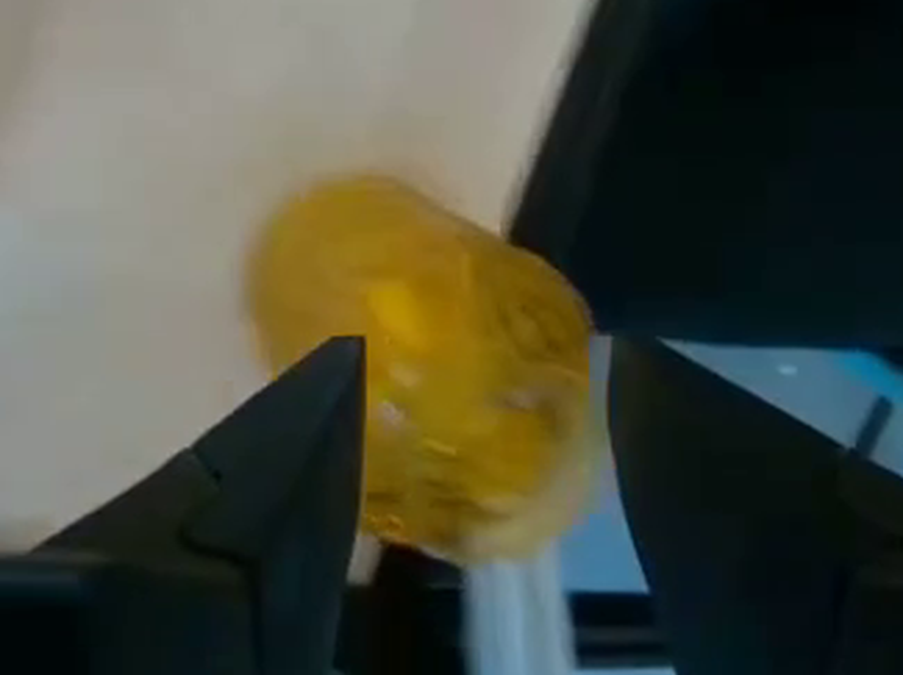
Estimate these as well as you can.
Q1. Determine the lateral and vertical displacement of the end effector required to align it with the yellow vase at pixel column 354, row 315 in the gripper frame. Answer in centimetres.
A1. left: 2.5 centimetres / down: 3.6 centimetres

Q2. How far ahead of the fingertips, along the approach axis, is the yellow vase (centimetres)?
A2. 9.2 centimetres

